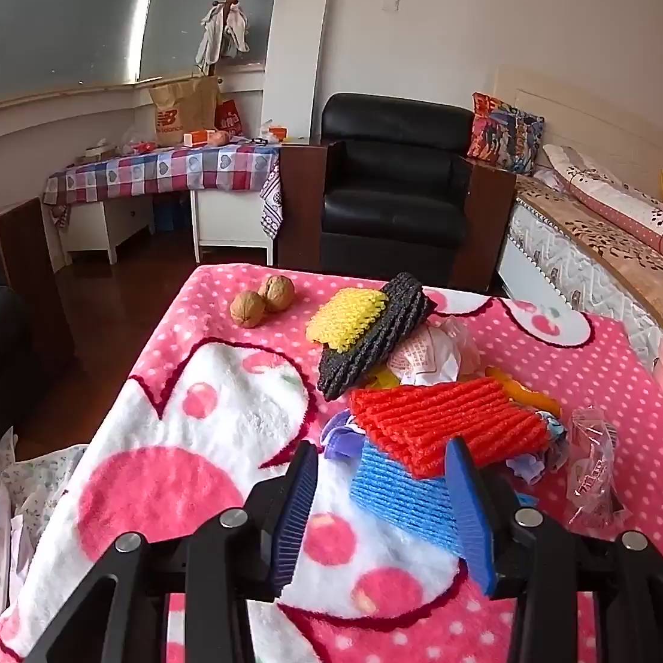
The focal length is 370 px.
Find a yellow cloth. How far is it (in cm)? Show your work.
Pixel: (338, 324)
Opposite edges: (322, 342), (370, 289)
Apparent size = sqrt((370 - 322)**2 + (342 - 289)**2) = 72 px
Actual size ~ 5.4 cm
Depth = focal length * actual size / apparent size = 370 * 5.4 / 72 = 27.8 cm
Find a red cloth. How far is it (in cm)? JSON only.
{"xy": [411, 422], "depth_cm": 16.5}
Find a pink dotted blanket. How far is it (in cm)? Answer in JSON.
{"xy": [381, 638], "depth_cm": 13.6}
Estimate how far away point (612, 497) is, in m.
0.190
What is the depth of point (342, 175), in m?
1.523
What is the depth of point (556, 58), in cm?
135.3
